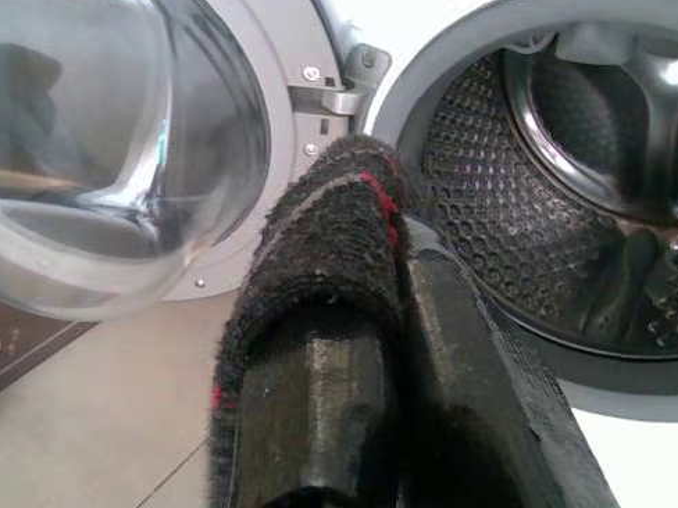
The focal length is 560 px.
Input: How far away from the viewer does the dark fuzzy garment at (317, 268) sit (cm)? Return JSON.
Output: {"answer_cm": 5.9}
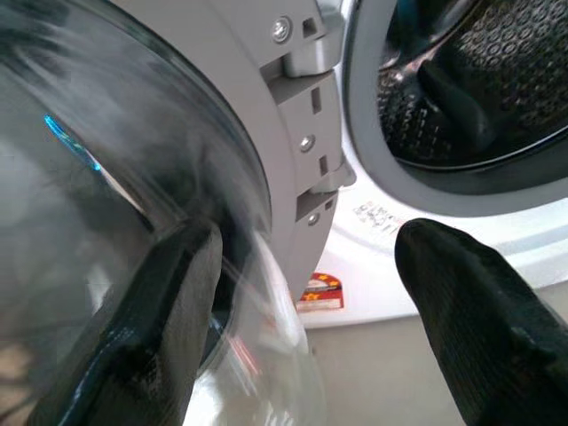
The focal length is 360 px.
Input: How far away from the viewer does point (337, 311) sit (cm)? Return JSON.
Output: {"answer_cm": 50.6}
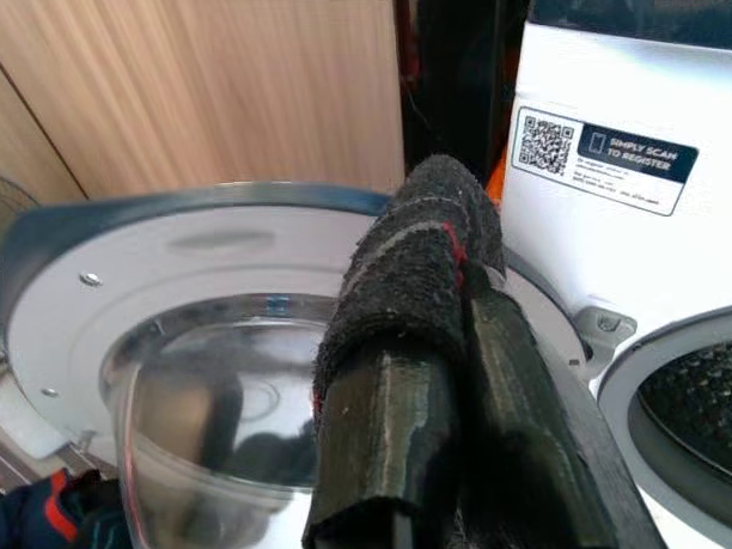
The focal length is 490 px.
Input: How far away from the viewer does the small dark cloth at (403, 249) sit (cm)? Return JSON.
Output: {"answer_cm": 7.0}
